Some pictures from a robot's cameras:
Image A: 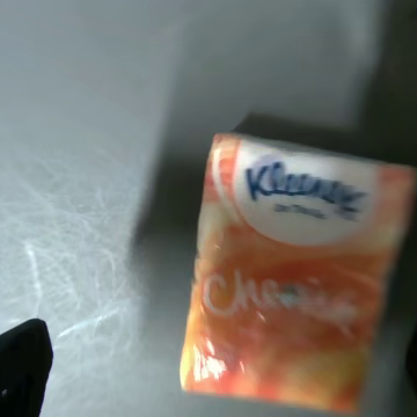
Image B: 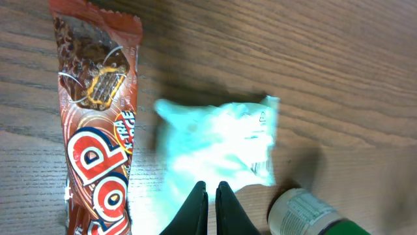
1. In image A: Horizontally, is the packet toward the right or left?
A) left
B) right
B
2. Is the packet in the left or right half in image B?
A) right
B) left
B
